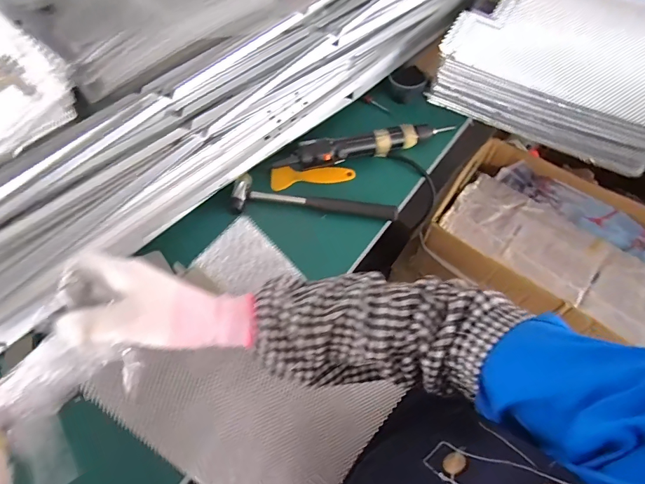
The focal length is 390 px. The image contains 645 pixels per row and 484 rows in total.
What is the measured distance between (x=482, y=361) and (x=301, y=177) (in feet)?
1.301

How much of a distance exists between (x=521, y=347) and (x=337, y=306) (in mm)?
148

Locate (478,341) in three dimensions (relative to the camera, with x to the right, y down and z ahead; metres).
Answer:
(0.124, 0.080, 0.311)

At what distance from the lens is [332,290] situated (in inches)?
14.47

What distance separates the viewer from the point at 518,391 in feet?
0.894

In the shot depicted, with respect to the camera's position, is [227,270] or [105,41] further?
[105,41]

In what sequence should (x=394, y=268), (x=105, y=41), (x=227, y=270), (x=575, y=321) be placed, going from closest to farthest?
(x=227, y=270)
(x=105, y=41)
(x=575, y=321)
(x=394, y=268)

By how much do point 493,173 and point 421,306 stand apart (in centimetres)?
54.4

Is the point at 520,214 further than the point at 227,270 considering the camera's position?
Yes

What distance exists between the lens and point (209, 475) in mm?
443

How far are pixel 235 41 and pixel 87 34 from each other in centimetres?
20.1

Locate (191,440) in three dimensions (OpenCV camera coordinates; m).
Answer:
(-0.150, 0.227, 0.443)

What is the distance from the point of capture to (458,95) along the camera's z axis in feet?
2.054

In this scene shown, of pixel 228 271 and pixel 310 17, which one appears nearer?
pixel 228 271

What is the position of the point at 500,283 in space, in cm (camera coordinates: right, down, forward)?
(29.9, 7.0, 65.9)

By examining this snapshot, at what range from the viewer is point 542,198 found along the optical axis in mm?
780

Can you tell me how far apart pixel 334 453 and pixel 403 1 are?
2.245ft

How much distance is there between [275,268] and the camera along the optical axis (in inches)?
19.36

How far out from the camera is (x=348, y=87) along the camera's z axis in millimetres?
624

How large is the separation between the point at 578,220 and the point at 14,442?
0.894 meters

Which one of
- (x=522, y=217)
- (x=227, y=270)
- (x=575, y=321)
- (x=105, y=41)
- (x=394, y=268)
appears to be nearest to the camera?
(x=227, y=270)

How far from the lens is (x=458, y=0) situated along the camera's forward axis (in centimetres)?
65.0

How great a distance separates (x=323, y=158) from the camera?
572 mm
